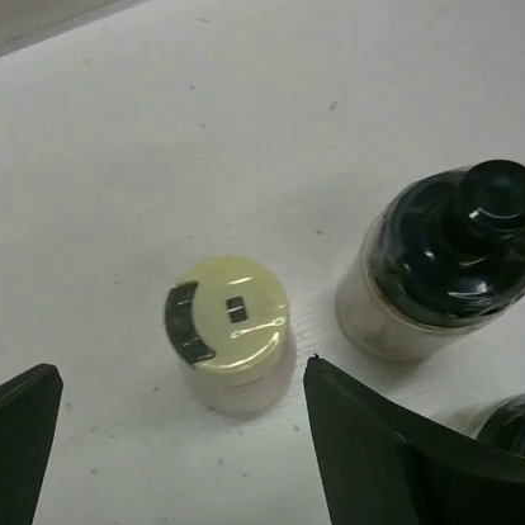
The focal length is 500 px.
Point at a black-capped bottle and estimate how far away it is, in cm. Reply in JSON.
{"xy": [453, 252], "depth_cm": 17.2}
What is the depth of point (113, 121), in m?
0.34
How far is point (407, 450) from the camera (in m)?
0.08
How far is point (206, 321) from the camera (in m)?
0.19
